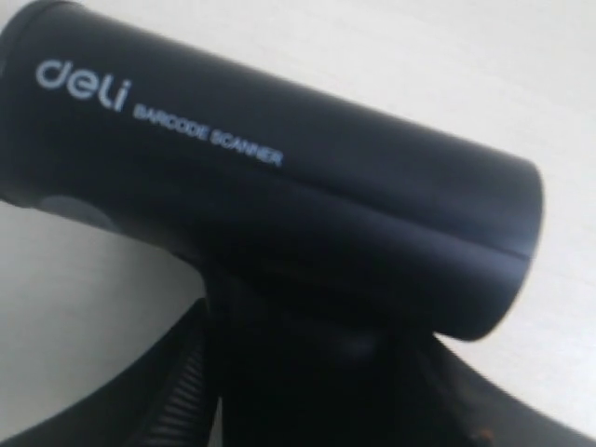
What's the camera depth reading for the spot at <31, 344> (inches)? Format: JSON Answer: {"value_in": 5.0}
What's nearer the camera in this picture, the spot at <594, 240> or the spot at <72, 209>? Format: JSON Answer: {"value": "spot at <72, 209>"}
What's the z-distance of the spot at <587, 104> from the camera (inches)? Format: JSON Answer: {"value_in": 5.6}
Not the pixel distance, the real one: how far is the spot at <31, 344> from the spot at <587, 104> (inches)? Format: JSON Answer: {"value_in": 7.0}
